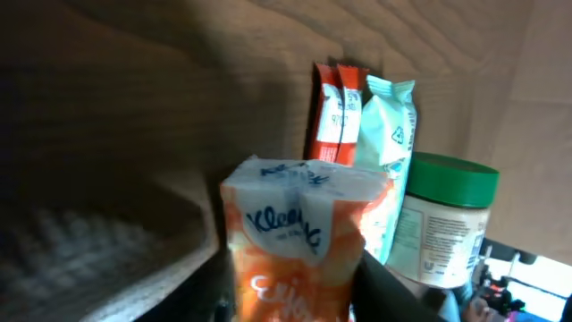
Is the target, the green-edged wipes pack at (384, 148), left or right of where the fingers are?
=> right
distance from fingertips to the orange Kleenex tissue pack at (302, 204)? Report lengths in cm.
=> 3
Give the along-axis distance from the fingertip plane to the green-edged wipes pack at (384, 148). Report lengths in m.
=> 0.06
